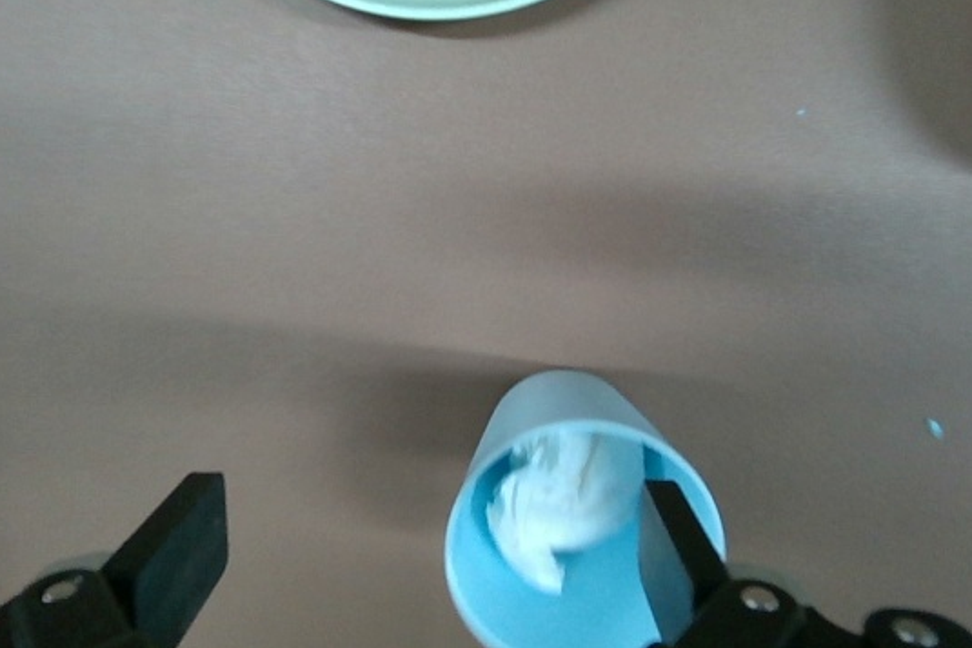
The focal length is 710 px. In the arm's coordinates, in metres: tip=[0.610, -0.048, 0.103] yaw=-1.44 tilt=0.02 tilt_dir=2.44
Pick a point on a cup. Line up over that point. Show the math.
Cup: pixel (587, 632)
Where the gripper would land: (456, 382)
Offset right in the image ≈ 0.041 m
Offset up in the image ≈ -0.058 m
Image right, in the arm's axes = (cos(yaw), sin(yaw)) = (cos(-1.44), sin(-1.44)) = (0.130, -0.991)
Image up, in the arm's axes = (-sin(yaw), cos(yaw)) = (0.991, 0.130)
Move = offset right · image right + offset up · image up = 0.041 · (0.130, -0.991) + (-0.058) · (0.991, 0.130) = (-0.052, -0.048) m
Goal = tip + move = (0.610, -0.048) + (-0.052, -0.048) = (0.558, -0.096) m
Length of the move = √((-0.052)² + (-0.048)²) = 0.071 m
Lined up to begin with (within 0.02 m)? 0.071 ≥ 0.02, so no
